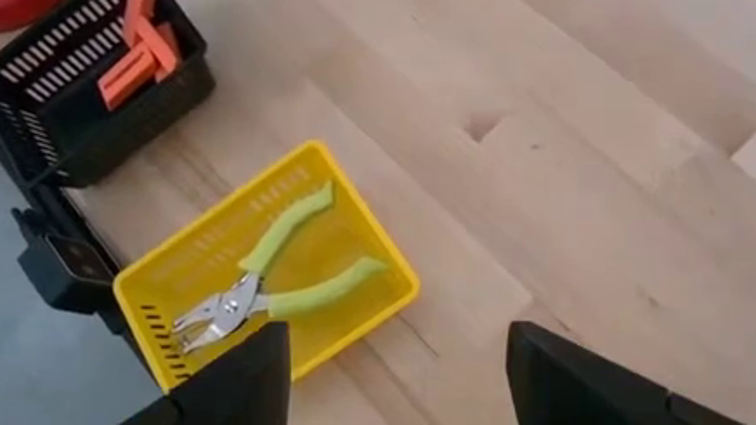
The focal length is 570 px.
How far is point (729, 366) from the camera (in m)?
0.31
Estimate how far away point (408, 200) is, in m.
0.37
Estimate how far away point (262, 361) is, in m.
0.09
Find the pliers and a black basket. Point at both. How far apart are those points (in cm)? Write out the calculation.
Pliers: pixel (226, 309), depth ≈ 33.5 cm
Black basket: pixel (40, 117), depth ≈ 43.9 cm
Offset across the image ≈ 22.0 cm
Depth offset = 43.9 − 33.5 = 10.4 cm
Total distance = √(offset across the image² + depth offset²) = √(22.0² + 10.4²) = 24.3 cm
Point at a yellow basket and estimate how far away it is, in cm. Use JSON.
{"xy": [188, 271], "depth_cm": 36.2}
